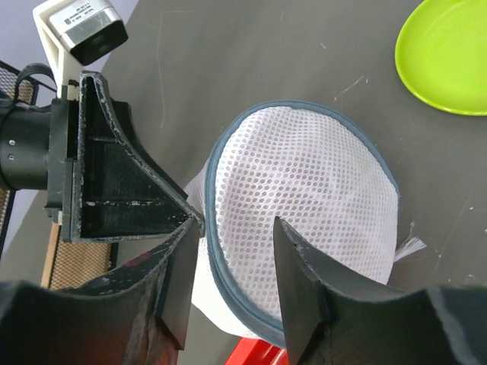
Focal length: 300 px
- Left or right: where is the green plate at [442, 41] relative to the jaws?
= right
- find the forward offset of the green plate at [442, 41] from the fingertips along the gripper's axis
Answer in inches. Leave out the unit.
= 8.8
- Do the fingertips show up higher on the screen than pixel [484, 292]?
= yes
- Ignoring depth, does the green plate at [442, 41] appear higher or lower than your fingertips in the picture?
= higher
